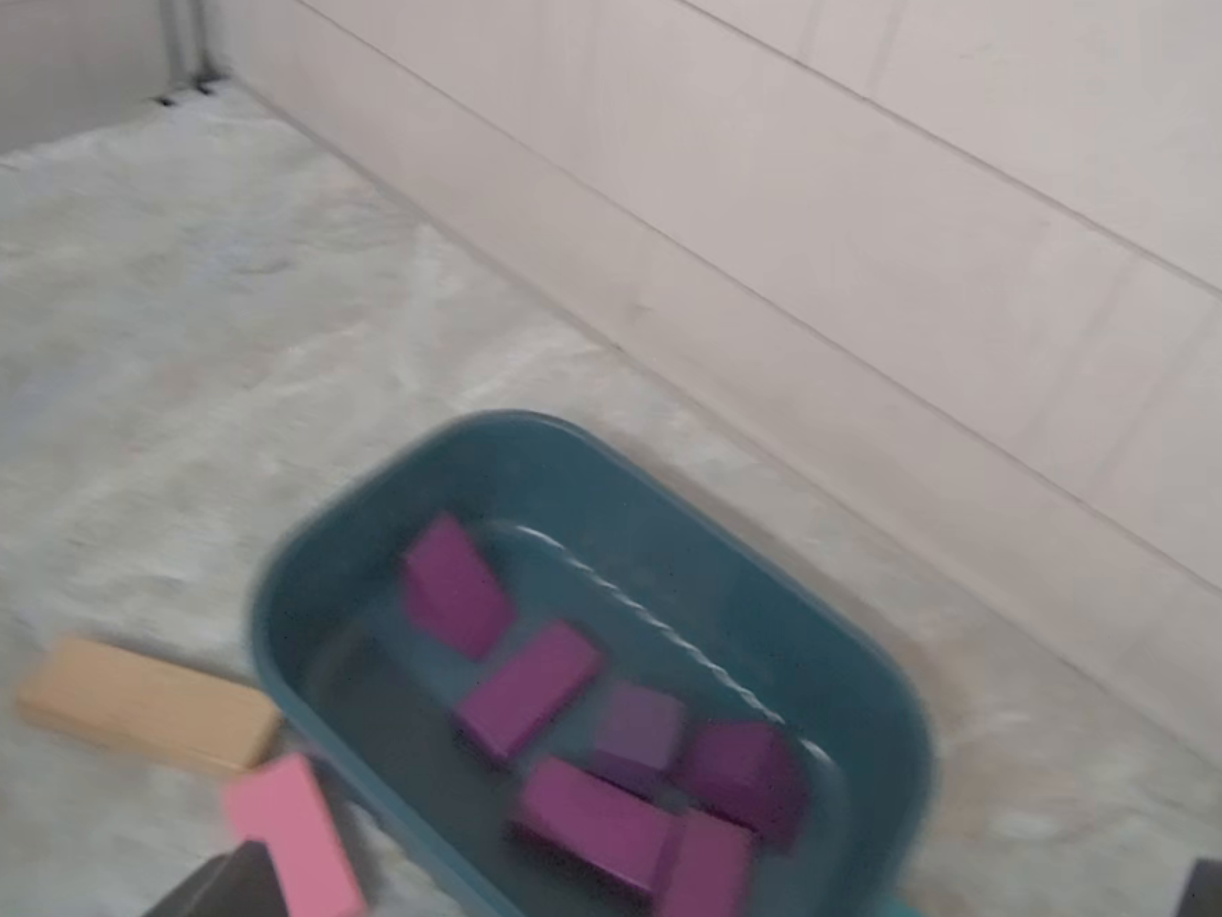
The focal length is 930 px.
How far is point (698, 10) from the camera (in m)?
0.463
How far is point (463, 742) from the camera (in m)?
0.385
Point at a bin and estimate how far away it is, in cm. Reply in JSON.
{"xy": [280, 638], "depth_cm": 36.6}
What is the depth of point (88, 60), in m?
0.667
